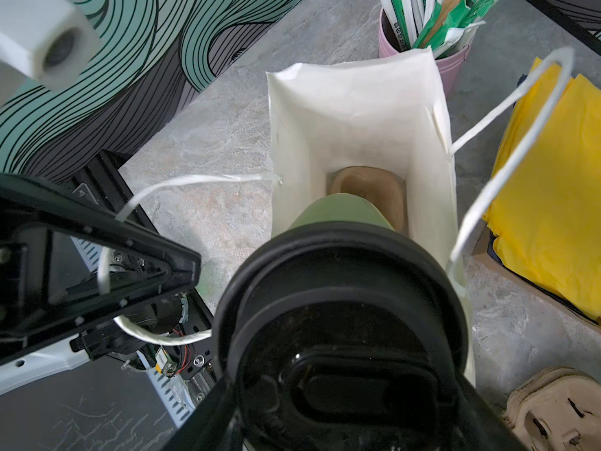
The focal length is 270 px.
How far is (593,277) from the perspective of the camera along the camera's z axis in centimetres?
28.6

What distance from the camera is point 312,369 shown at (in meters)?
0.08

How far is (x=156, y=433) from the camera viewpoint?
451 millimetres

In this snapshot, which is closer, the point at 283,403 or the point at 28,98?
the point at 283,403

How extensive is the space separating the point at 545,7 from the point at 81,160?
0.84 meters

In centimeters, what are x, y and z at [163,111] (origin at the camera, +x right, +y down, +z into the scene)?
(-26.2, -20.9, 57.9)

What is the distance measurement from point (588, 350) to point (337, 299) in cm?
45.6

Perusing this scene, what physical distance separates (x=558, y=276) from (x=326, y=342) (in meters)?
0.37

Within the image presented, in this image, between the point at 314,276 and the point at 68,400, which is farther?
the point at 68,400

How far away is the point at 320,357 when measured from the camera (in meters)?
0.08

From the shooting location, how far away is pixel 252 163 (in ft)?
1.58

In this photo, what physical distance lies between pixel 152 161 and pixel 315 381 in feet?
1.80

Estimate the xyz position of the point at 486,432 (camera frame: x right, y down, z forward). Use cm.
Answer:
(4.1, 4.2, 5.5)

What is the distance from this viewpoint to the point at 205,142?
0.51 metres

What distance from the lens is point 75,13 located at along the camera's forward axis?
0.12 metres

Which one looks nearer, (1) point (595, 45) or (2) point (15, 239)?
(2) point (15, 239)

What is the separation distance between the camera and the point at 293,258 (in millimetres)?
86

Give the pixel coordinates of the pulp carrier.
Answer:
(365, 190)
